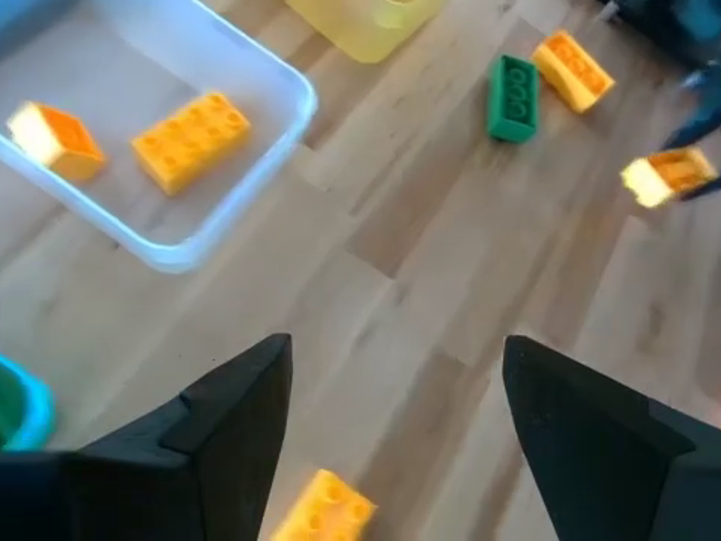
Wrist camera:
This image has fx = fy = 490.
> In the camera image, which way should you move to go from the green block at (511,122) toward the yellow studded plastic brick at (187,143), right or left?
left
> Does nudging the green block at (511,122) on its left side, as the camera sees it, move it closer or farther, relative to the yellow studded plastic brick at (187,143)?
farther
